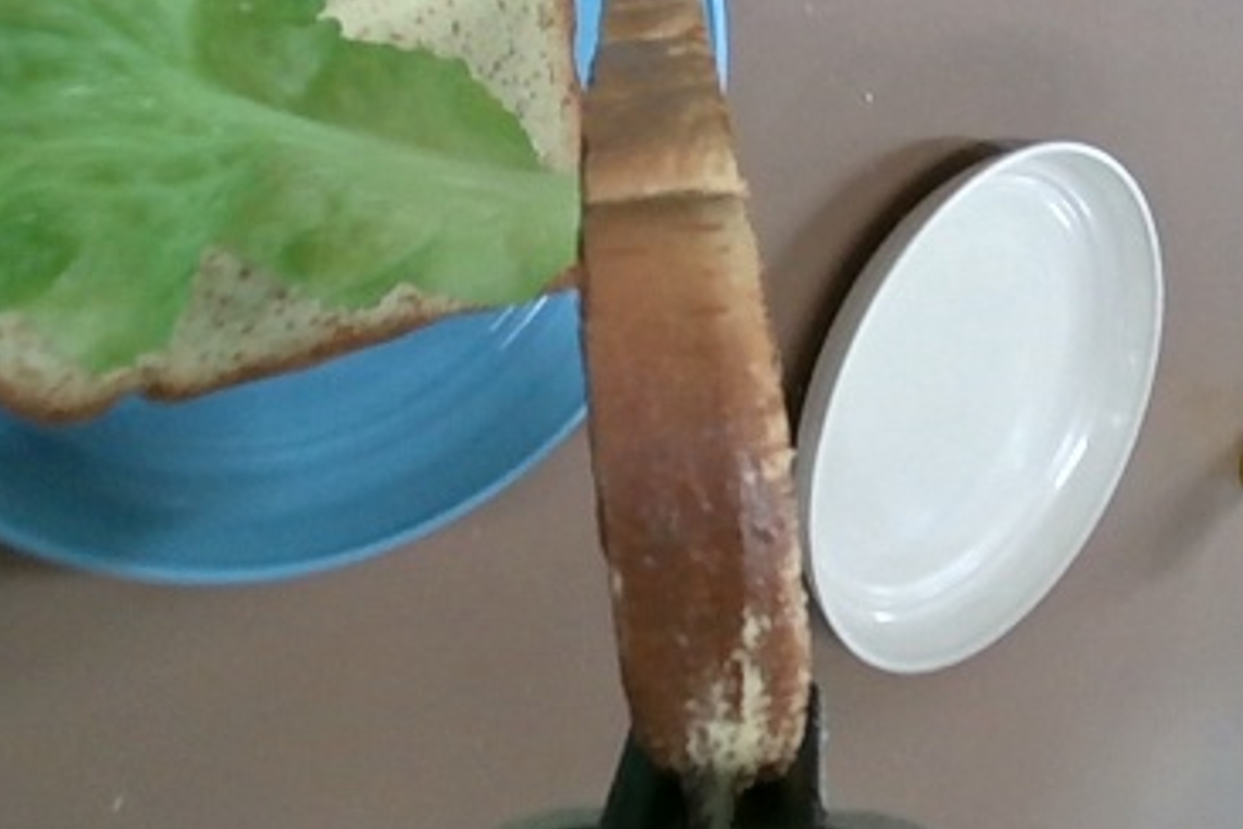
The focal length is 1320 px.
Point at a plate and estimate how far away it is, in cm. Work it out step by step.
Pixel: (983, 382)
Edge pixels: (868, 662), (1082, 147)
Span in pixels = √((1082 − 868)² + (662 − 147)²) = 558 px
Actual span ≈ 19.9 cm
Distance = focal length × actual span / span in pixels = 1320 × 19.9 / 558 = 47.1 cm
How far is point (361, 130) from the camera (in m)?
0.230
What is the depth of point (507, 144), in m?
0.255
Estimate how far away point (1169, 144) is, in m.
0.563
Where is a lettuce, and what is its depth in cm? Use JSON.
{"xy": [32, 59], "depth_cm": 19.9}
